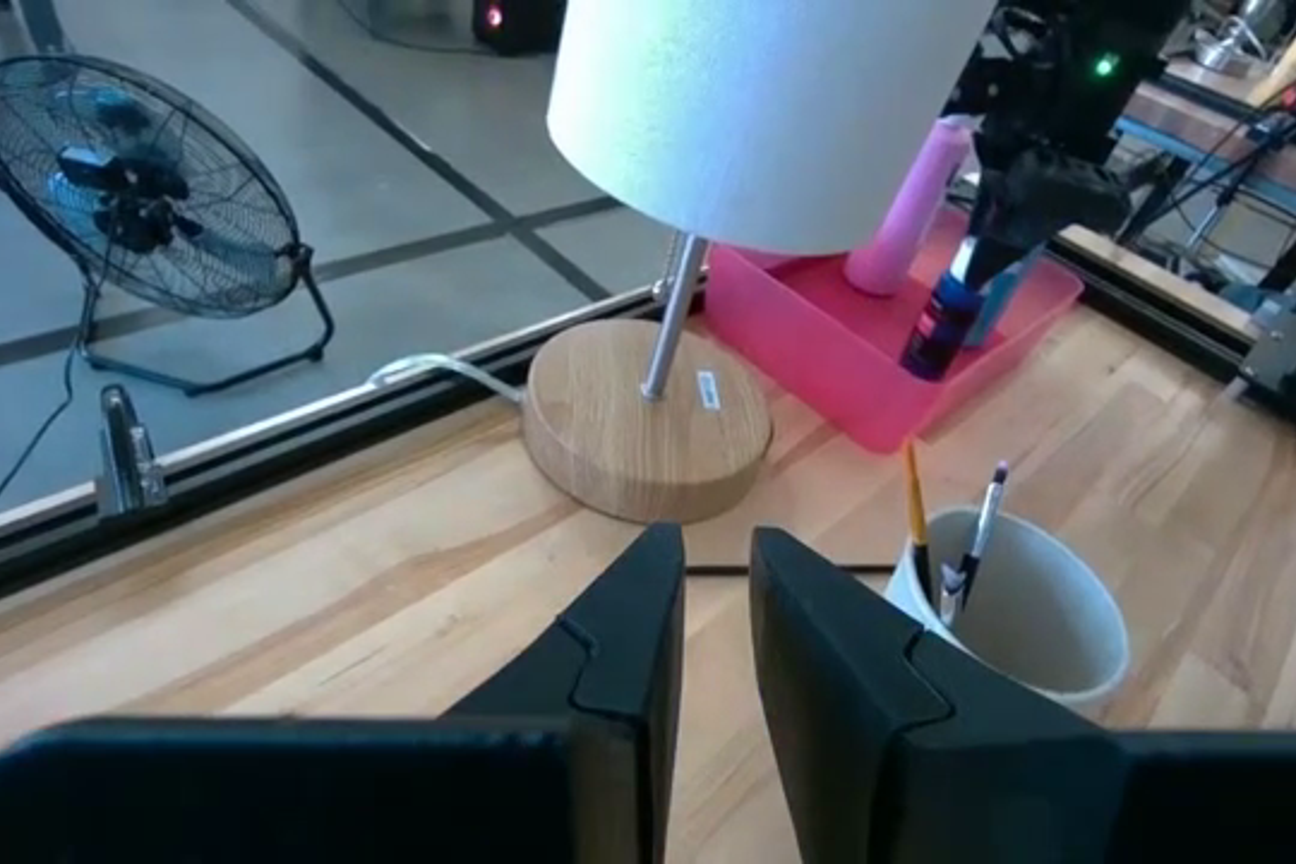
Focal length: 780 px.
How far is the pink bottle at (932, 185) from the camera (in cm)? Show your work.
Physical size ≈ 14.5 cm
Opposite edges: (861, 291), (971, 128)
Size in the image = sqrt((971 - 861)^2 + (291 - 128)^2) = 197 px
Distance = focal length * physical size / size in the image = 780 * 14.5 / 197 = 57.4 cm
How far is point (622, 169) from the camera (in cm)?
28.8
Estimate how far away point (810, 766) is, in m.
0.08
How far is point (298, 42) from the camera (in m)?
3.15
